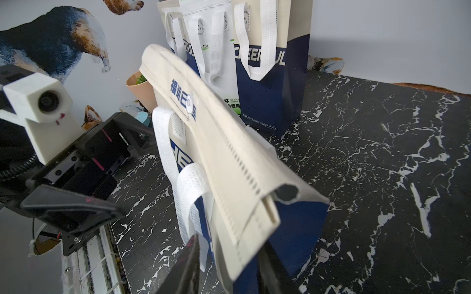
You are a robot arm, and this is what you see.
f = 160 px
Input: For a straight-on approach to the white handle at (255, 72), what lateral and vertical repositioning does the gripper need first (inches)? Just the number. Positive means right and up.
Output: [1.8, 2.8]
Input: Is the bag at (270, 78) left or right of the gripper, and by how much (inches)? Just the number. Use signs: + is right.
Output: 3.0
Input: Looking through the gripper camera, what's the vertical distance between the gripper's aim line and the bag at (270, 78) (inches)? Just the number. Positive means up.
Output: 2.4
Input: Along the line the hand is pointing, how far ahead of the fingertips does the bag at (270, 78) lie (inches)? Just the number.
Output: 10.5
Input: Estimate how much forward motion is left before the fingertips draw level with the white handle at (255, 72). [inches] Just the number.
Output: 10.4
